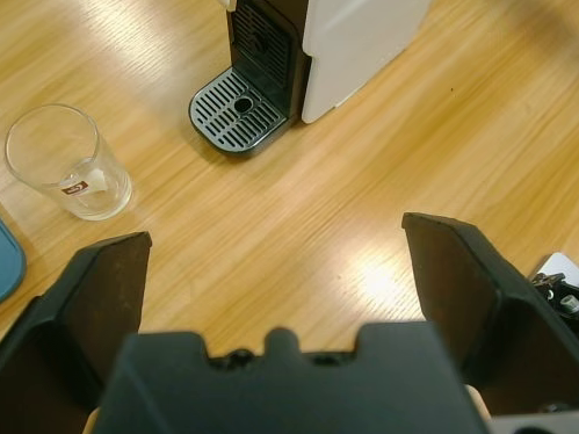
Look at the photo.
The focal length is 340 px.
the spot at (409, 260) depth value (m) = 0.349
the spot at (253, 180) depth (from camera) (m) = 0.364
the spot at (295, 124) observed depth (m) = 0.392
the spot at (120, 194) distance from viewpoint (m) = 0.318
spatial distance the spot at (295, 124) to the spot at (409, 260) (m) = 0.188
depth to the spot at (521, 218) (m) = 0.379
